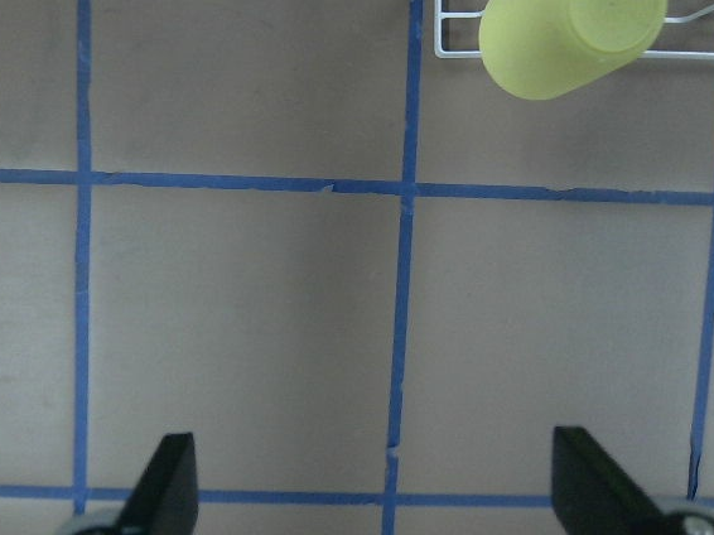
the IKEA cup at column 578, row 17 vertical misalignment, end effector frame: up 14.4 cm
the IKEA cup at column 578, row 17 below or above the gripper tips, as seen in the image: above
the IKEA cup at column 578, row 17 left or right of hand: right
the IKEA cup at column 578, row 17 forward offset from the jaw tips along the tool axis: 12.8 cm
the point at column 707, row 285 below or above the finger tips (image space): above
